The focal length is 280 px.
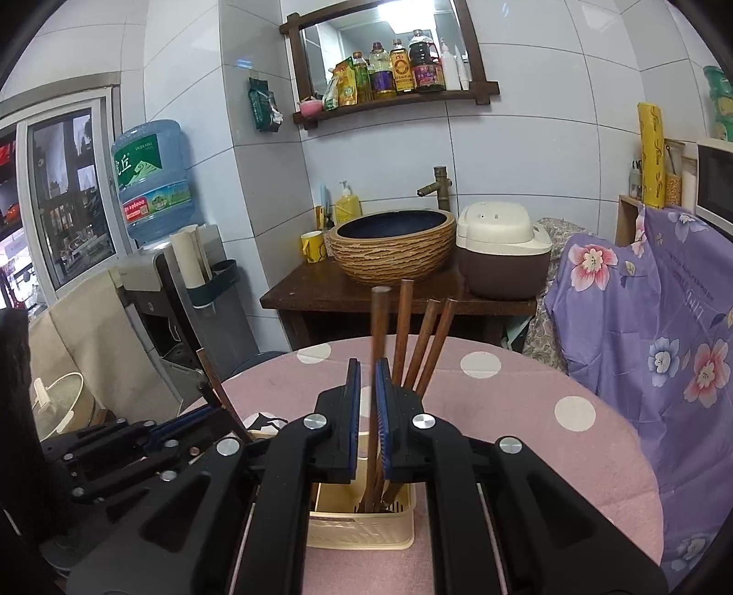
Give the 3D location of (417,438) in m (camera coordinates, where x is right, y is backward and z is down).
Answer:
(0.014, -0.073, 0.041)

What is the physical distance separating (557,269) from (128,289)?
4.427ft

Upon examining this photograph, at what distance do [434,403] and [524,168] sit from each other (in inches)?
34.97

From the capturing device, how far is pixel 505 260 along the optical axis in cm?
53.8

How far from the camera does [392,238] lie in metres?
0.68

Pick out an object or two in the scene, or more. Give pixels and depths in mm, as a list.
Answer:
- beige basket (362,527): 151 mm

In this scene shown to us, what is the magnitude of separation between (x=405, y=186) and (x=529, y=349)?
0.72 metres

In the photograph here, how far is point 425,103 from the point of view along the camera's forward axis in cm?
82.4

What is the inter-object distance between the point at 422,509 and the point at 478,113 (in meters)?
1.09

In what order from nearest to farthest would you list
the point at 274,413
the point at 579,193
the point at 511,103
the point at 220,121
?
the point at 274,413 → the point at 220,121 → the point at 511,103 → the point at 579,193

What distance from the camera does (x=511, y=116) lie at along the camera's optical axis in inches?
29.45

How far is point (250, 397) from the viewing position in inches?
18.09

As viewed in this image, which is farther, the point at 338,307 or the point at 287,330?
the point at 287,330

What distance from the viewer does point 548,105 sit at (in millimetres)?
670

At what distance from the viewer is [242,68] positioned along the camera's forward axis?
0.64 m

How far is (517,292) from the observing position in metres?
0.58

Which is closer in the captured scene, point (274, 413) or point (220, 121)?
point (274, 413)

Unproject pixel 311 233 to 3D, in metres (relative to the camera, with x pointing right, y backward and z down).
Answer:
(-0.214, -1.059, -0.243)
